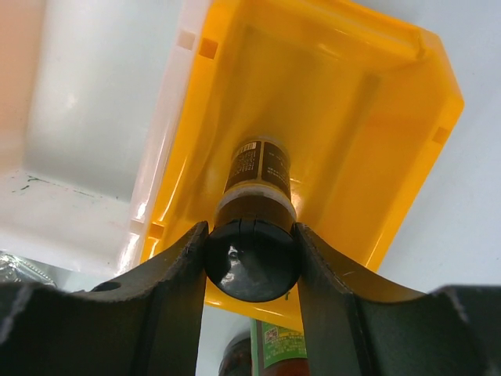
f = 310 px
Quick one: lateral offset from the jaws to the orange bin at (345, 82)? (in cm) Right by 6.3 centimetres.
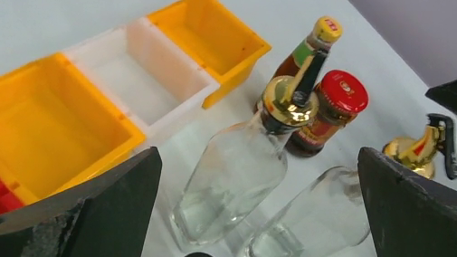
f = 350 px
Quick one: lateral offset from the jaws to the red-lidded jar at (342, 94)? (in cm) Right by 10.3 centimetres.
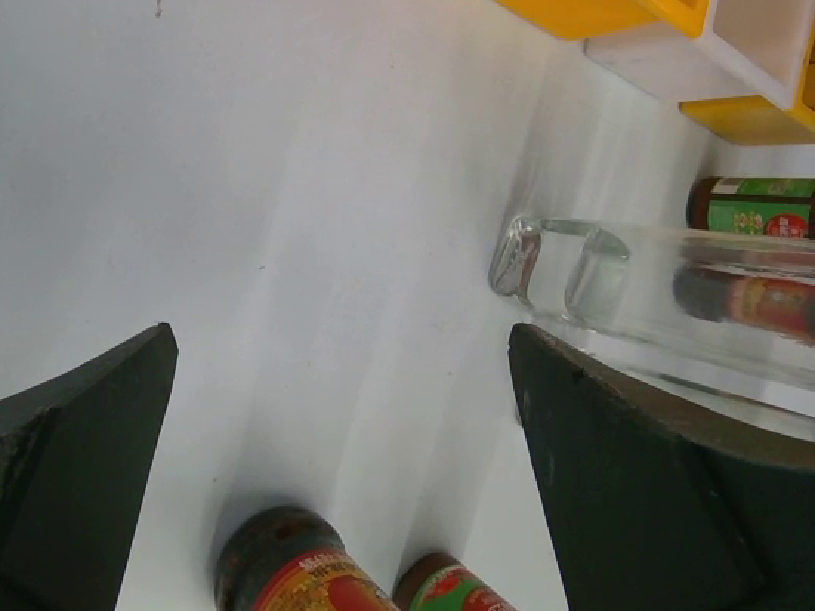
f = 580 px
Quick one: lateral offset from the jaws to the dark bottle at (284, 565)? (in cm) Left by 2.5 centimetres.
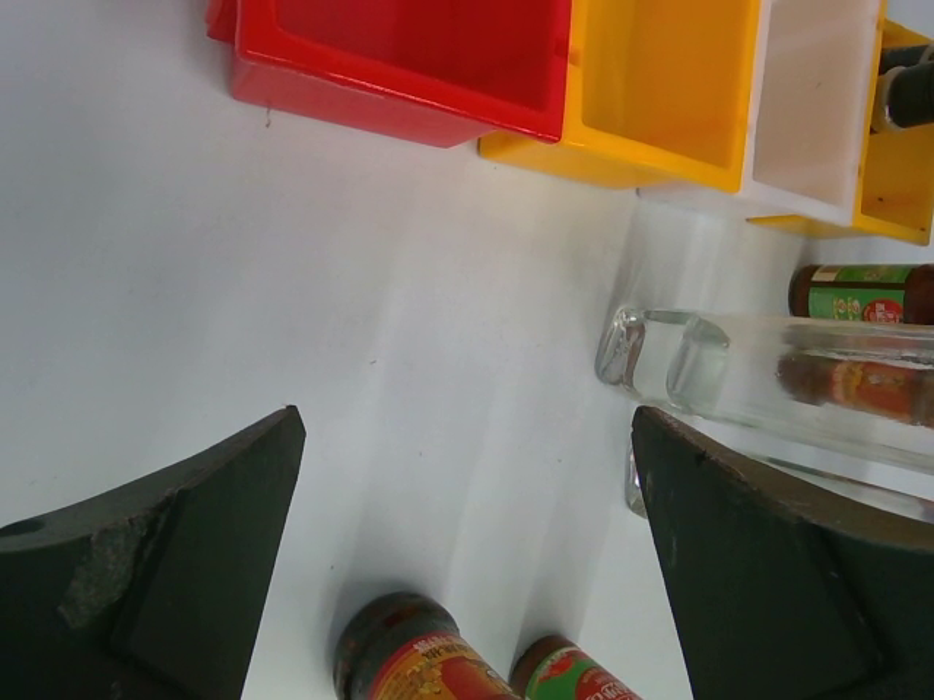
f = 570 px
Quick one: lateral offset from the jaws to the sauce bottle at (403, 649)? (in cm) Left by 2.9 centimetres.
